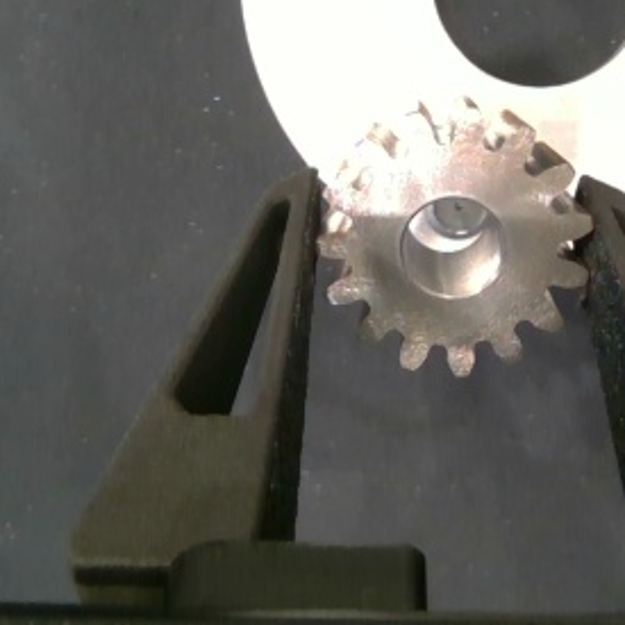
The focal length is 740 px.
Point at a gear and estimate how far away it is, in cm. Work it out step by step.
Position in the image: (457, 219)
Edge pixels: (355, 148), (558, 327)
Size in pixels = √((558 - 355)² + (327 - 148)²) = 271 px
Actual size ≈ 4.1 cm
Distance from the camera = focal length × actual size / size in pixels = 740 × 4.1 / 271 = 11.2 cm
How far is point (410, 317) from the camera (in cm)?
11.3
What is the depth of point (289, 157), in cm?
18.1
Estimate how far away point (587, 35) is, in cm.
17.4
